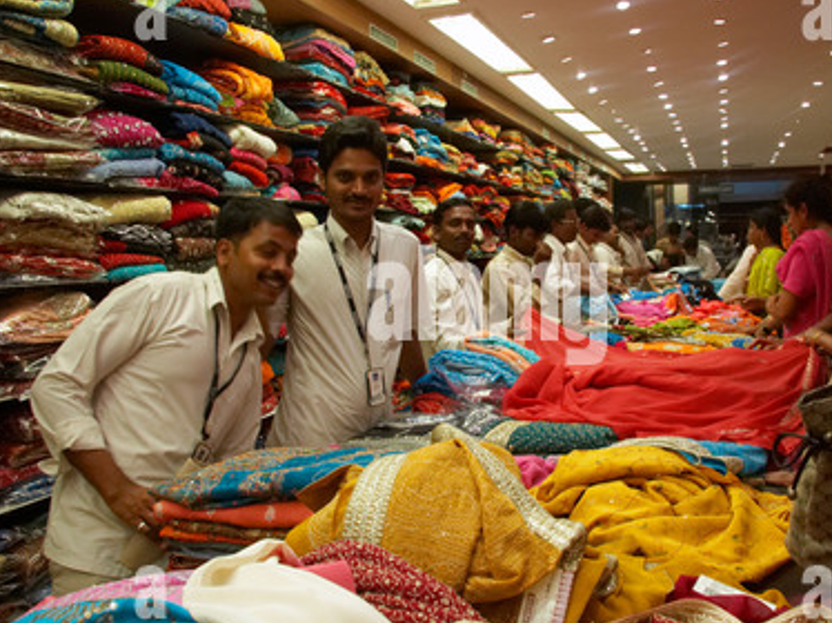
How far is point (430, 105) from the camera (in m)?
5.605
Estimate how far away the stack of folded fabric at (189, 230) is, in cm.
310.4
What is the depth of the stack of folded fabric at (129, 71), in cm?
269.1
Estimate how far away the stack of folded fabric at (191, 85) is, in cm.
306.8
